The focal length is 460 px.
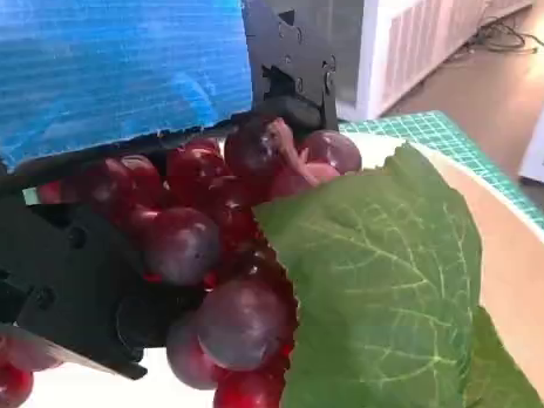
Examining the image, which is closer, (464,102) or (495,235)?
(495,235)

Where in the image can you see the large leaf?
[389, 297]

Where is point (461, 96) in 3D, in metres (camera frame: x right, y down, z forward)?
(0.788, -0.446, 1.941)

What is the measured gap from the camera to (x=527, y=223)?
21.4cm

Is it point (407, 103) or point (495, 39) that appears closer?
point (407, 103)

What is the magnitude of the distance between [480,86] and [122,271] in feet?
7.205

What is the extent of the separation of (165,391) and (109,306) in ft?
0.438

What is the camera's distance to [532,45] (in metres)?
2.341

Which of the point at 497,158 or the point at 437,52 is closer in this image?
the point at 497,158

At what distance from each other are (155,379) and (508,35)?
2763mm

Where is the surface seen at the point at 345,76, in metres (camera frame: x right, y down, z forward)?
(0.270, -0.470, 1.722)

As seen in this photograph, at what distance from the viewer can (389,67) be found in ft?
5.671

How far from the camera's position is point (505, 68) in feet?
7.008

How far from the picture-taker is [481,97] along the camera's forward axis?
1927 millimetres

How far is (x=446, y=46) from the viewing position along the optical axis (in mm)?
2120

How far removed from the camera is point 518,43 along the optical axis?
2361 mm

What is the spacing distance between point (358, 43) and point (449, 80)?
658mm

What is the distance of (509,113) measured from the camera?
1.826 metres
